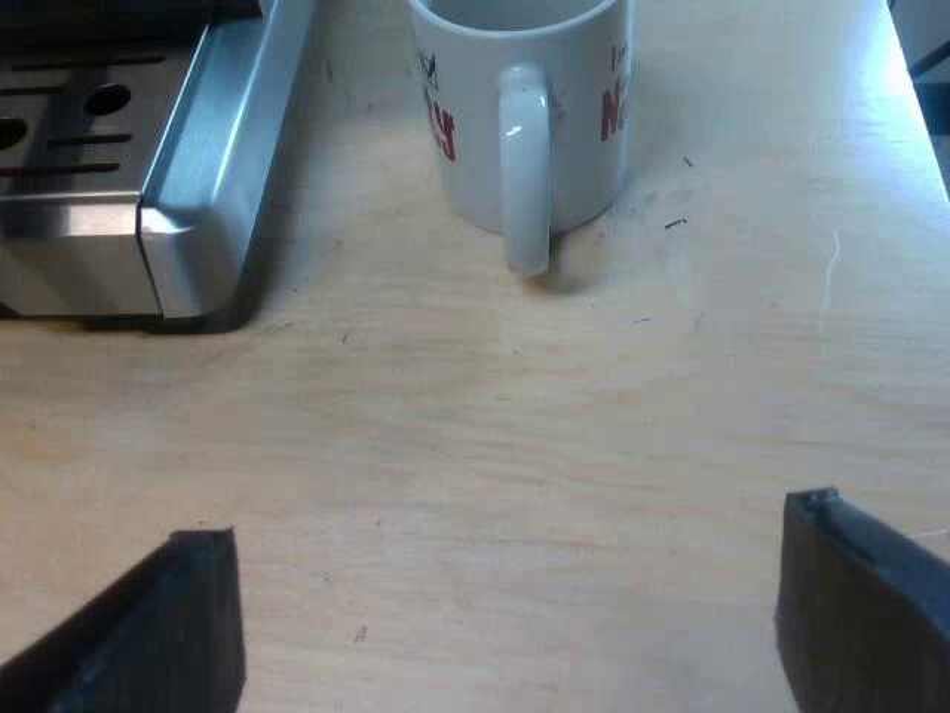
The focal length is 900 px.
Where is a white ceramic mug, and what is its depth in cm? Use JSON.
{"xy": [520, 112], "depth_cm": 29.6}
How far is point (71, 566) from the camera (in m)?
0.30
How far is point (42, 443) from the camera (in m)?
0.33
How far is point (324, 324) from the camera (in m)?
0.35
